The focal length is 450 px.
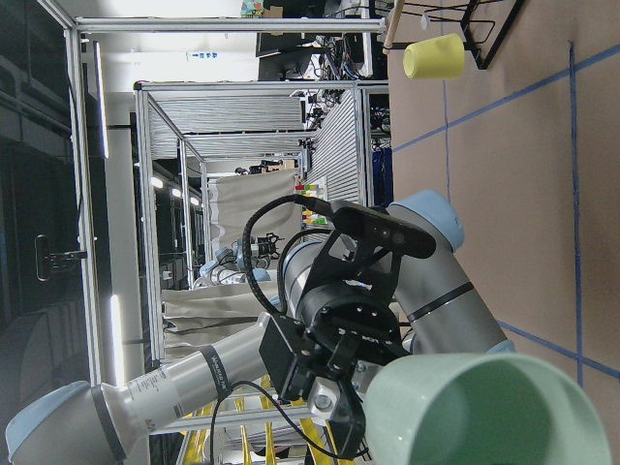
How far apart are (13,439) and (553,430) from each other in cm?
60.0

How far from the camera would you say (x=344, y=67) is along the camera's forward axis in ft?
6.769

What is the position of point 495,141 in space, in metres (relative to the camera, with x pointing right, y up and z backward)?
(0.333, 0.161, -0.811)

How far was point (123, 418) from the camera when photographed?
1.902 ft

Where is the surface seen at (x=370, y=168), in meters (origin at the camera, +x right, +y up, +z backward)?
(0.275, 0.292, -2.077)

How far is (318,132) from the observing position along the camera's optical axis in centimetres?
297.0

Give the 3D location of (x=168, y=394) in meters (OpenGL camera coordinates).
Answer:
(-0.194, -0.222, -0.608)

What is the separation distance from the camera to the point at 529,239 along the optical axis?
0.731 metres

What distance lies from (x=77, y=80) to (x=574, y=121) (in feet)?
3.872

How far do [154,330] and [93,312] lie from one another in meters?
0.528

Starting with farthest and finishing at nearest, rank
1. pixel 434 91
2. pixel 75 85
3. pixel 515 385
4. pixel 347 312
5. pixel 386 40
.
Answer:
pixel 75 85, pixel 434 91, pixel 386 40, pixel 347 312, pixel 515 385

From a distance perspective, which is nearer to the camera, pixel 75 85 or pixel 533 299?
pixel 533 299

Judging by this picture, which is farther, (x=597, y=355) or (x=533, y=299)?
(x=533, y=299)

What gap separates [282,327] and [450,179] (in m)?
0.765

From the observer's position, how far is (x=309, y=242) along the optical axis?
46.3 centimetres

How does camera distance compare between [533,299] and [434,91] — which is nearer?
[533,299]

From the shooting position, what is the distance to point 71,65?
3.933ft

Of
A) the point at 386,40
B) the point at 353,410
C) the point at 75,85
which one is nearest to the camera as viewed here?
the point at 353,410

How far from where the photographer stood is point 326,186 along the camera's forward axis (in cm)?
280.5

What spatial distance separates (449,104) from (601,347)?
1.934 feet

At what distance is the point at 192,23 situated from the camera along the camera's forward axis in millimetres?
1283

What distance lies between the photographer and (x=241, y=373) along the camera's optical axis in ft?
2.145

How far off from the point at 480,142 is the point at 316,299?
0.635 metres
